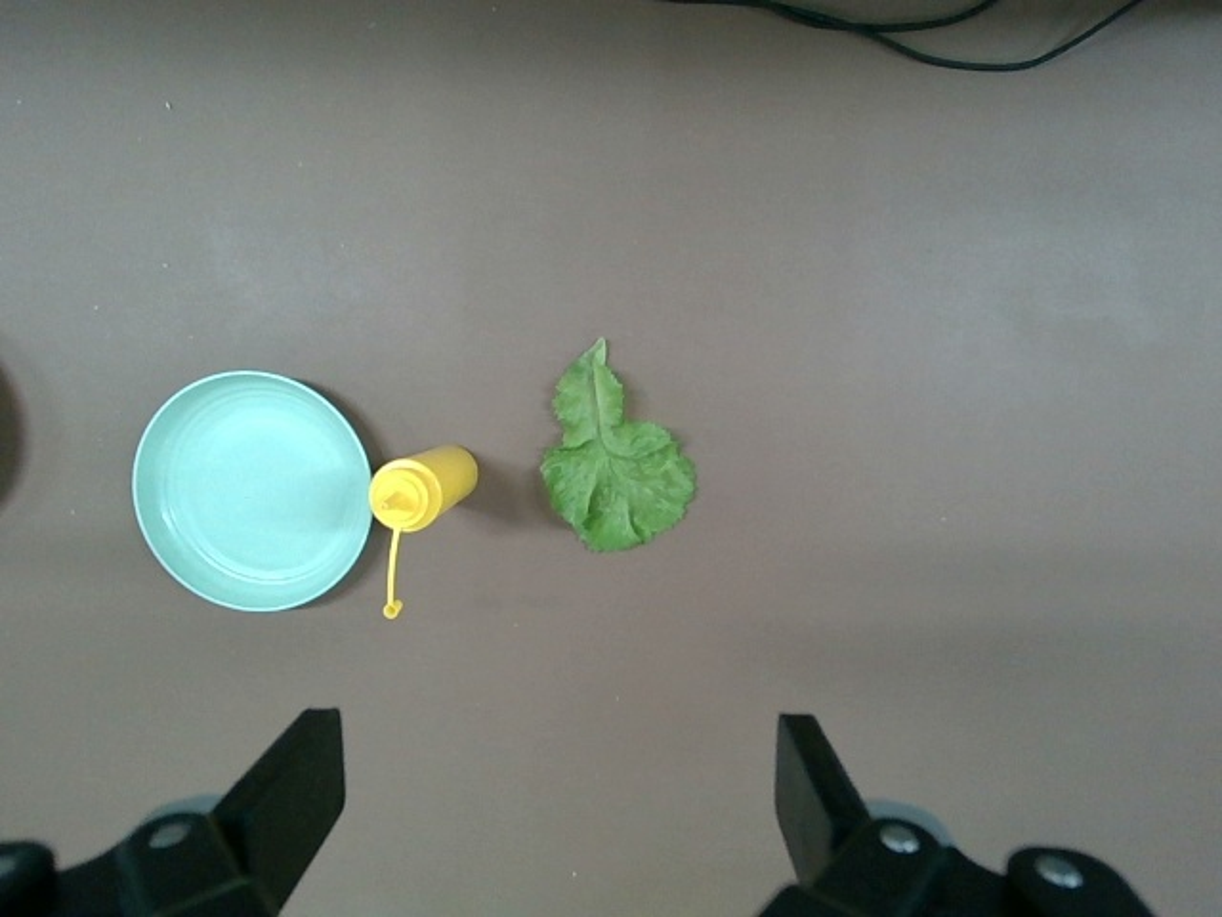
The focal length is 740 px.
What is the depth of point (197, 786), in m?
0.66
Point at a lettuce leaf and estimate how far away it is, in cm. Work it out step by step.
Position in the image: (617, 476)
Opposite edges: (556, 391), (657, 533)
Size in the image = √((657 - 556)² + (533 - 391)²) = 174 px
Real size ≈ 14.3 cm
Distance from the camera = focal length × real size / size in the image = 740 × 14.3 / 174 = 60.8 cm
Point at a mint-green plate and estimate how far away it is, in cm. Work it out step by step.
Position in the image: (252, 469)
Opposite edges: (251, 371), (251, 610)
Size in the image = 610 - 371 = 239 px
Real size ≈ 19.8 cm
Distance from the camera = focal length × real size / size in the image = 740 × 19.8 / 239 = 61.3 cm
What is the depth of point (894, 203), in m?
0.58
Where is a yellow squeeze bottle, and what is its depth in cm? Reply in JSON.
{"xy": [413, 488], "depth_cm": 46.6}
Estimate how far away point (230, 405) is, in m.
0.60
